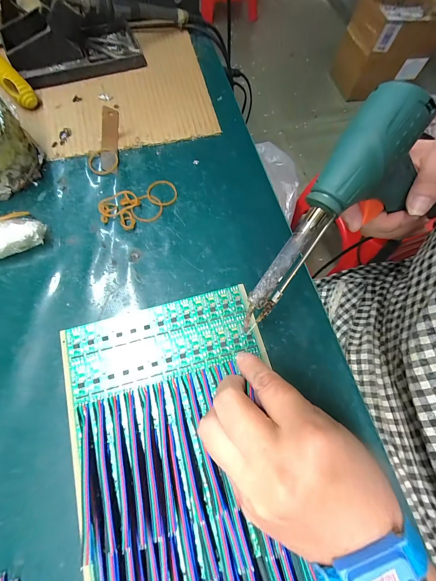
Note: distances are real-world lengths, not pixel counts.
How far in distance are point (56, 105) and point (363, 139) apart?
333 mm

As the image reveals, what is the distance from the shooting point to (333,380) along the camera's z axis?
230 mm

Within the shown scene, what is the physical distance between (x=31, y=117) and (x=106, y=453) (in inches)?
14.10

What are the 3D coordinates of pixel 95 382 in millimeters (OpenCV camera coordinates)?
(-100, 75, 221)

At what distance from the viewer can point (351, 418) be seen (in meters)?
0.217

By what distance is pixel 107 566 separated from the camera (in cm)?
17.4

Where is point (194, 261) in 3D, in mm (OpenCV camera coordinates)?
(-22, -28, 263)

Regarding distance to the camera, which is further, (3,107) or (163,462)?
(3,107)

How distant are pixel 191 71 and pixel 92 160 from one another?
0.562ft

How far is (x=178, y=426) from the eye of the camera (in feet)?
0.697

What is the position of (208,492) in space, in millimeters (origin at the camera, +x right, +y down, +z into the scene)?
(-7, 148, 198)

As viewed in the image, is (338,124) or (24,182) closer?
(24,182)

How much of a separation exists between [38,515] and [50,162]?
320 millimetres

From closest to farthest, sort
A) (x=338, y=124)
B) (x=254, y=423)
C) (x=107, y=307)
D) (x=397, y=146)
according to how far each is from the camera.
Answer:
(x=254, y=423)
(x=397, y=146)
(x=107, y=307)
(x=338, y=124)

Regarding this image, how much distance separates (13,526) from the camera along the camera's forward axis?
18.9 cm

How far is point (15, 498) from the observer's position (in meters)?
0.194

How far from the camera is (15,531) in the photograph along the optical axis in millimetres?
188

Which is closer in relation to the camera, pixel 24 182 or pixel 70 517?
pixel 70 517

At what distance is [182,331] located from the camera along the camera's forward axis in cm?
23.7

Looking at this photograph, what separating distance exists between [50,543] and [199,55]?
528mm

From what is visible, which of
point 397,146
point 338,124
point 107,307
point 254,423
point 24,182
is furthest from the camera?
point 338,124

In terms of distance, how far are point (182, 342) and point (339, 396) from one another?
0.139 m

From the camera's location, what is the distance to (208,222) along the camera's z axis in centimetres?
27.9
